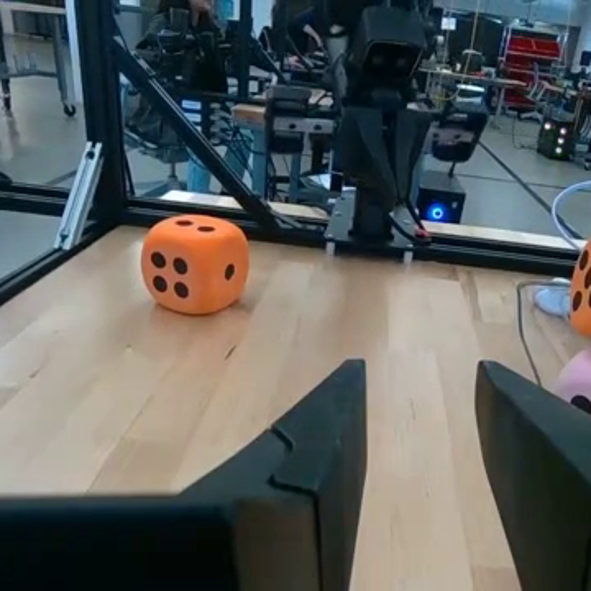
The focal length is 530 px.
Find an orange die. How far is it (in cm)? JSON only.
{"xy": [196, 247], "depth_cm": 50.0}
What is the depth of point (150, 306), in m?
0.54
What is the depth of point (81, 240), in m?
0.66
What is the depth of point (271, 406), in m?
0.42
